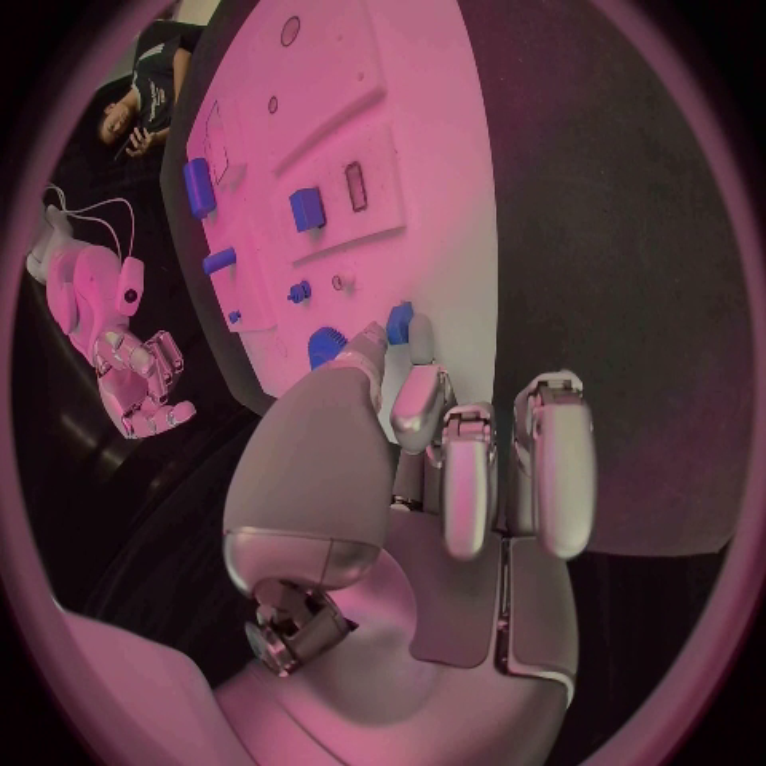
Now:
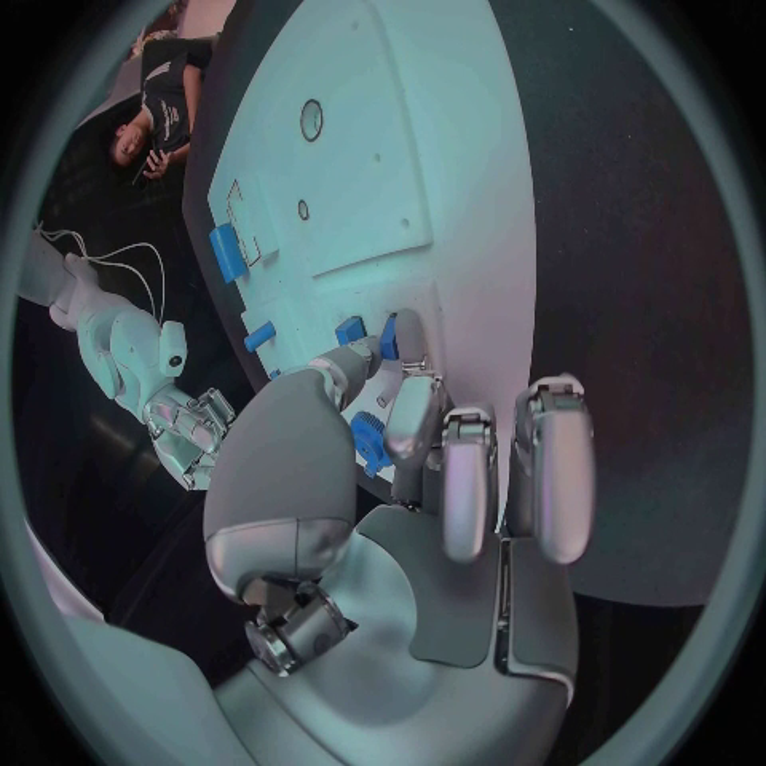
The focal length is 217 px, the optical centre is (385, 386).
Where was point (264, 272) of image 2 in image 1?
[231, 197]
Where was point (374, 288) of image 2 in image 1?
[333, 155]
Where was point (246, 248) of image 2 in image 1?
[216, 168]
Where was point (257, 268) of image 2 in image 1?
[225, 196]
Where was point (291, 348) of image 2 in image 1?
[250, 276]
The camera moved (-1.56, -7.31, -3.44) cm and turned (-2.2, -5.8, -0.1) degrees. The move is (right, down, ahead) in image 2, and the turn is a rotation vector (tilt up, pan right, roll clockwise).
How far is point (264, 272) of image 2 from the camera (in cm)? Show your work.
Match in image 1: (231, 197)
Lens distortion: too large to triangulate
Depth ≈ 21.7 cm
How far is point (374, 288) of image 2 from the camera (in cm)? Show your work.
Match in image 1: (333, 155)
Lens distortion: too large to triangulate
Depth ≈ 14.2 cm
